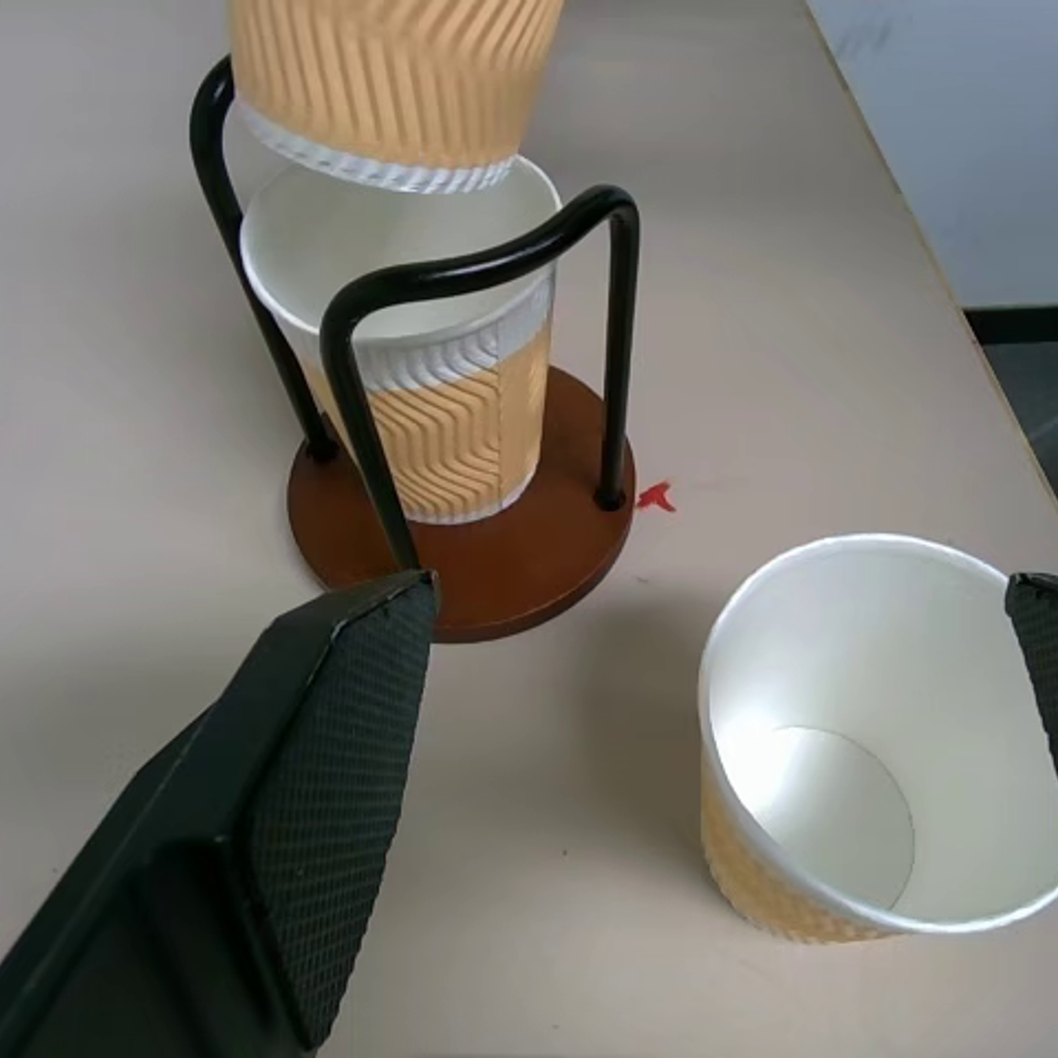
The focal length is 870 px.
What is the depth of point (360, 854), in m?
0.079
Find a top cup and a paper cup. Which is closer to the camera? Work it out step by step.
Top cup: pixel (382, 93), depth ≈ 14.5 cm
Paper cup: pixel (882, 794), depth ≈ 22.3 cm
Comparison: 14.5 < 22.3
Closer: top cup
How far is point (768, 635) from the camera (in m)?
0.186
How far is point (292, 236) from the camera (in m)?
0.201
